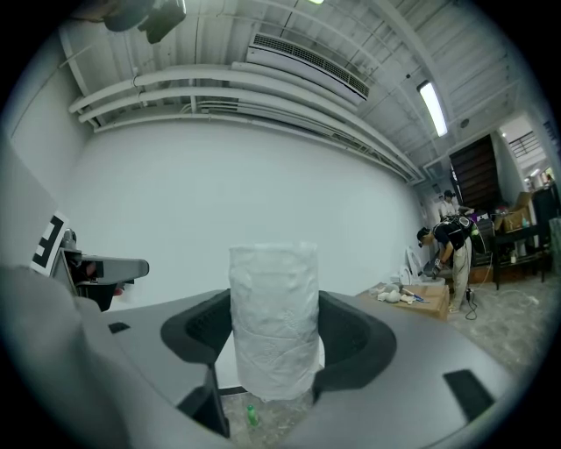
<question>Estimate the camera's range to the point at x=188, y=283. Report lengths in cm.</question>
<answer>72.6 cm</answer>
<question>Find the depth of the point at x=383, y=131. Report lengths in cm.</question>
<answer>159.4 cm</answer>
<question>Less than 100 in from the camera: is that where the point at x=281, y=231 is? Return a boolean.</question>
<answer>true</answer>
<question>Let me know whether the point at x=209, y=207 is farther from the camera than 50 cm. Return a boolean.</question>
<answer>true</answer>
